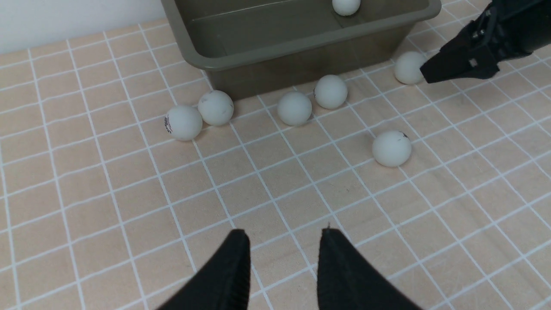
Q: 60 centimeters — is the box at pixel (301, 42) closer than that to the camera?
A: yes
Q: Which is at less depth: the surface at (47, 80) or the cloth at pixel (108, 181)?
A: cloth at pixel (108, 181)
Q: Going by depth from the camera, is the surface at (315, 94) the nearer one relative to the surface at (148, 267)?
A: no
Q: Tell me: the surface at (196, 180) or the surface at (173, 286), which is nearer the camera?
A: surface at (173, 286)
